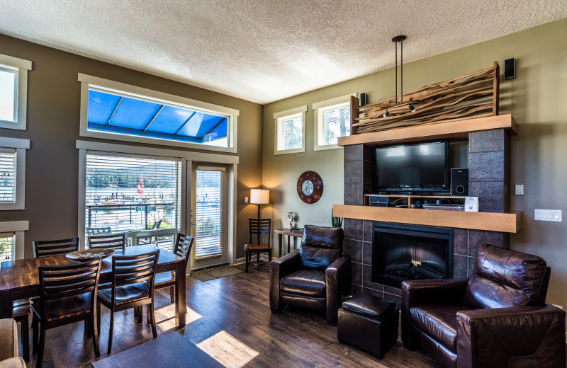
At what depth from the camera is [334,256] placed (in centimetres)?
386

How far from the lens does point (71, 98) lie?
3.81m

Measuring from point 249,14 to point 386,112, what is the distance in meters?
2.04

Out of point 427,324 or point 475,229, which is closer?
point 427,324

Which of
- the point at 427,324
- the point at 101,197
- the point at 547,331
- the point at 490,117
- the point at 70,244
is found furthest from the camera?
the point at 101,197

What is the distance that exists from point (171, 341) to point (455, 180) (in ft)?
10.8

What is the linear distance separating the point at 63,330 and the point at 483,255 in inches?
169

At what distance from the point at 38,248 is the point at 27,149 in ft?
4.09

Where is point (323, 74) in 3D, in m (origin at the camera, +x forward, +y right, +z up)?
(4.47, 0.63, 1.72)

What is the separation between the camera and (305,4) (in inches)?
108

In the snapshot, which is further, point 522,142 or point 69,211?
point 69,211

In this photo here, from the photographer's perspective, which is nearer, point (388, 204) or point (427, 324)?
point (427, 324)

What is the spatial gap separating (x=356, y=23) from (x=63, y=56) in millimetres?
3734

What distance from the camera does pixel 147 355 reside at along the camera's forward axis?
1928 mm

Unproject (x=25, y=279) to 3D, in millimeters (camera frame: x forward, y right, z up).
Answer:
(2369, -2139, -798)

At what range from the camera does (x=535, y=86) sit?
3111 millimetres

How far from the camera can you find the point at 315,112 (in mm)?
5172

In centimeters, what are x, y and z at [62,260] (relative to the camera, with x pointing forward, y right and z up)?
(292, -226, -79)

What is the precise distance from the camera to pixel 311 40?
3428mm

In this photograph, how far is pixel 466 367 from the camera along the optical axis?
6.60ft

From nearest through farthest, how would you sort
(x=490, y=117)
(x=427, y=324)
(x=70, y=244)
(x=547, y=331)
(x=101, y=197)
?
(x=547, y=331) → (x=427, y=324) → (x=490, y=117) → (x=70, y=244) → (x=101, y=197)

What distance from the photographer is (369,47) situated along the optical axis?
141 inches

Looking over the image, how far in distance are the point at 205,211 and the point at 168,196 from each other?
83 cm
